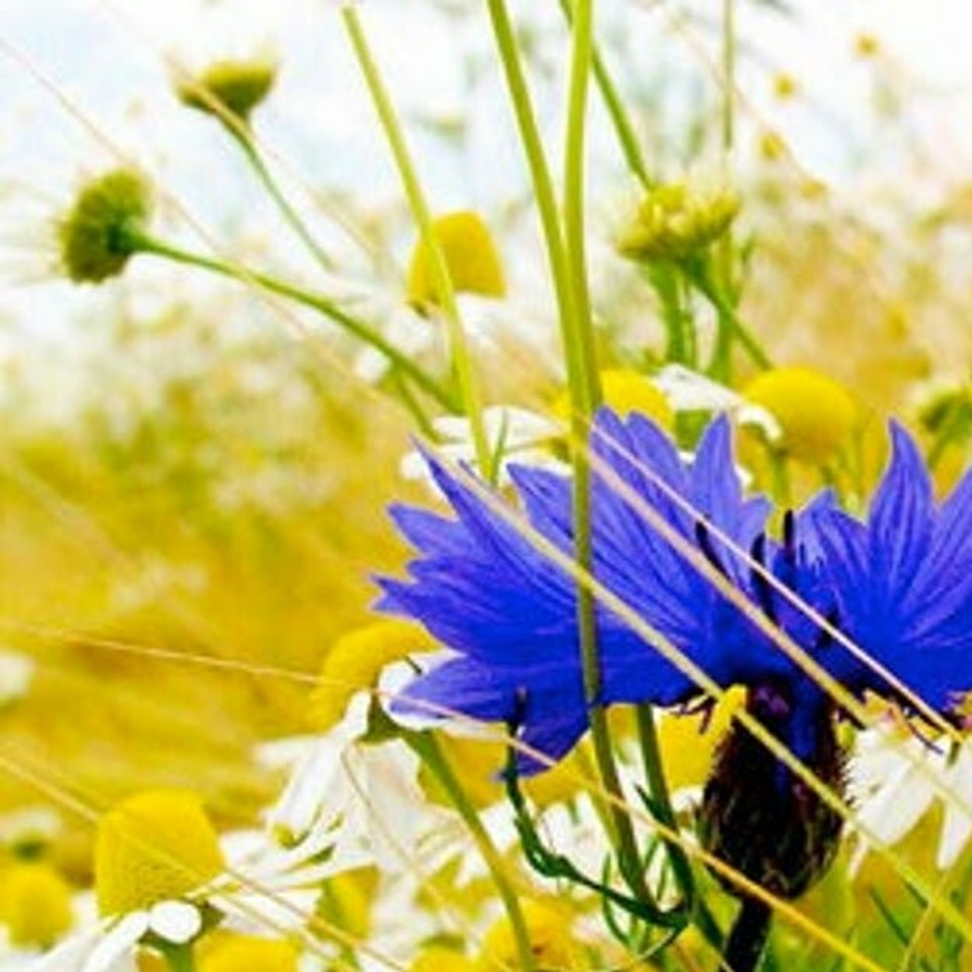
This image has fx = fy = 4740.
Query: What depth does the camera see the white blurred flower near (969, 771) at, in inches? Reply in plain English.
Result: Around 12.1 inches.
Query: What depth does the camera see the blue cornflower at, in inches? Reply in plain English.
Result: Around 9.8 inches.
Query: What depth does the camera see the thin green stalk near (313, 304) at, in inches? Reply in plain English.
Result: Around 12.6 inches.
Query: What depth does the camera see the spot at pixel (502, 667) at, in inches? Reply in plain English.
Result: Around 9.8 inches.
